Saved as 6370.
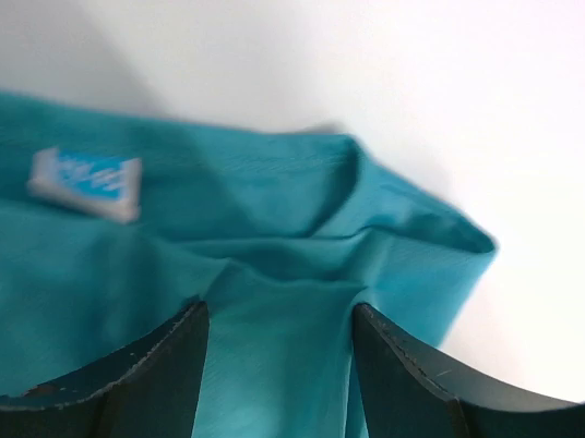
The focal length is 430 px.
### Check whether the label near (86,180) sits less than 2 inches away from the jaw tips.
No.

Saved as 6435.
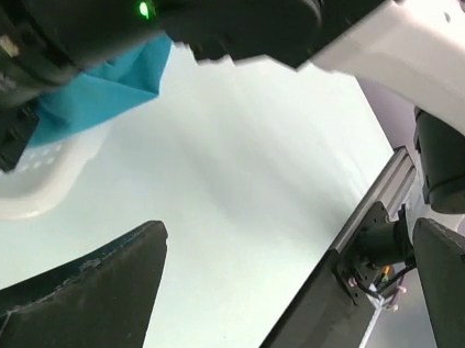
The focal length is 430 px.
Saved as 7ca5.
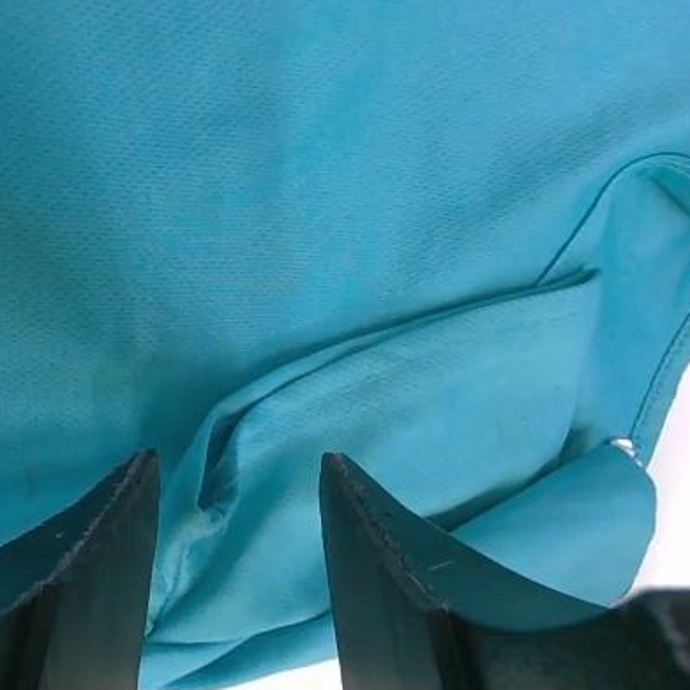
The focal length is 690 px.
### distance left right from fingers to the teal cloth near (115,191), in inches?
1.1 left

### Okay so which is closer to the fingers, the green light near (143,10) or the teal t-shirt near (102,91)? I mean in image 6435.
green light

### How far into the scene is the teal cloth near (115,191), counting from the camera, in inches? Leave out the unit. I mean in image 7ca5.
5.9

